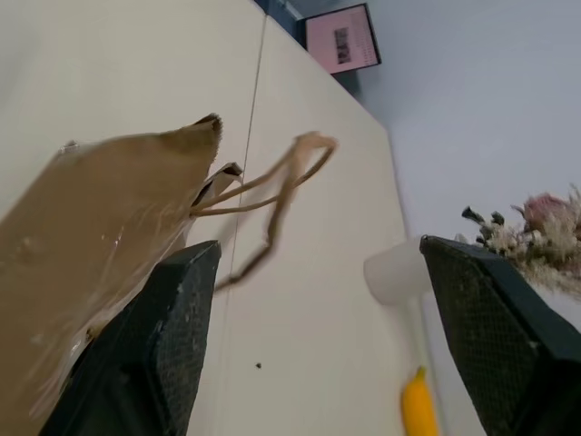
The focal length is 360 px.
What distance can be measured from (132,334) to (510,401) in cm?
6.9

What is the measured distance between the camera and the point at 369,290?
533mm

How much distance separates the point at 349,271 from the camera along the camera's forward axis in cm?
51.0

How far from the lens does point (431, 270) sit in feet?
0.325

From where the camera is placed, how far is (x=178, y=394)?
0.224ft

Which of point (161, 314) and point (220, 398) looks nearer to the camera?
point (161, 314)

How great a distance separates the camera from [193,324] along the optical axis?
0.078 m

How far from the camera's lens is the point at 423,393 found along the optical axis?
0.461 m

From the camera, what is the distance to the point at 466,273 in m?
0.079

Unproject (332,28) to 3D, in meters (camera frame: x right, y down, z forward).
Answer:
(0.123, -0.501, 0.945)

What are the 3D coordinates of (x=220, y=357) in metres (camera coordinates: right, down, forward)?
(-0.056, 0.117, 0.300)

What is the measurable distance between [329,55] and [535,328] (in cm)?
95.9

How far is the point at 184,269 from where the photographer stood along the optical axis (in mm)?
77

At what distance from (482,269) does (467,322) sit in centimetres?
1.3

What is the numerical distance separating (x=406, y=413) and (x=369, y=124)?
1.981 feet

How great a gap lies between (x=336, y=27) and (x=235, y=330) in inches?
34.86

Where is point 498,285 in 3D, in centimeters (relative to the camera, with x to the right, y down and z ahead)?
(4.2, 1.3, 7.0)

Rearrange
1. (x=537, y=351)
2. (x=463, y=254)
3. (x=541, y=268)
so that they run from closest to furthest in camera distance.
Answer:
(x=537, y=351) < (x=463, y=254) < (x=541, y=268)

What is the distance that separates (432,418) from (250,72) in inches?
20.74

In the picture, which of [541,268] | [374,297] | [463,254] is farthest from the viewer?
[374,297]

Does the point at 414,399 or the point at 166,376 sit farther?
the point at 414,399

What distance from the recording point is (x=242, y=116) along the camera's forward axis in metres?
0.454

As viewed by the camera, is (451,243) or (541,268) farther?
(541,268)
